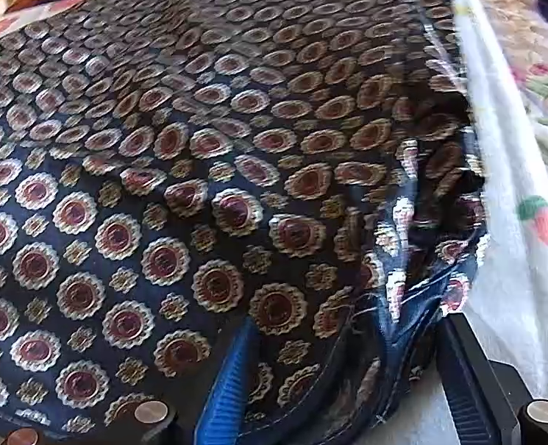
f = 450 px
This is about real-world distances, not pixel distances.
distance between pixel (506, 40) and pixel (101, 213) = 95.6 centimetres
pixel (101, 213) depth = 18.2 centimetres
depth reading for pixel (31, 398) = 13.6 centimetres
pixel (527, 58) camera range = 78.2 centimetres
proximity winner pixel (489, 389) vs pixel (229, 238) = pixel (489, 389)
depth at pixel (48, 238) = 17.4 centimetres
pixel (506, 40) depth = 83.9 centimetres
